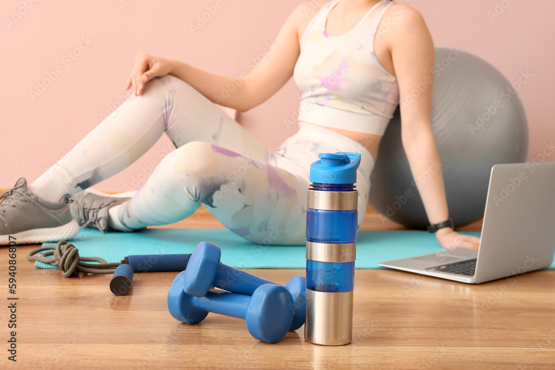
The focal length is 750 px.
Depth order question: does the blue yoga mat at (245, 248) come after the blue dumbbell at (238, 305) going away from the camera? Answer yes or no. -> yes
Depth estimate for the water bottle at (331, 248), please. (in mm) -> 1136 mm
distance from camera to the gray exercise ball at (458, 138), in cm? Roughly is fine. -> 218 cm
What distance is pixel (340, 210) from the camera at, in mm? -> 1136 mm
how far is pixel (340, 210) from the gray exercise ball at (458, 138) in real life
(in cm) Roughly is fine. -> 115 cm
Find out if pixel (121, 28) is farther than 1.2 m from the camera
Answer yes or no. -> yes
